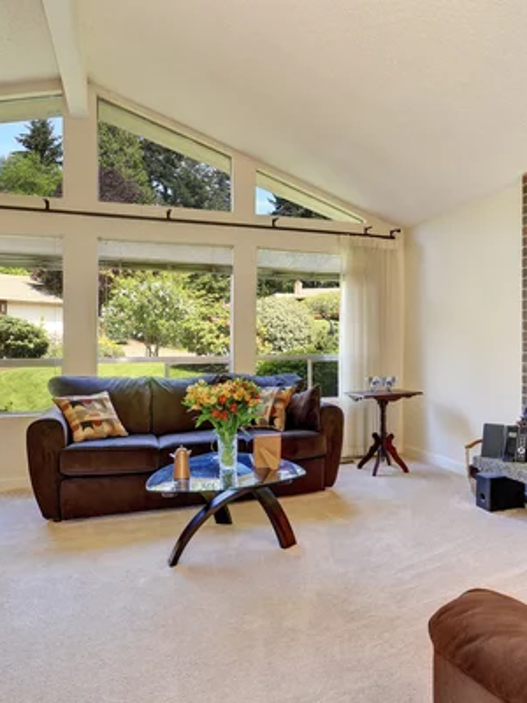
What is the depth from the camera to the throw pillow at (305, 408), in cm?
407.8
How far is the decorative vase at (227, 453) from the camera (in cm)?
294.7
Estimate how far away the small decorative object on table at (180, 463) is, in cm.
281.1
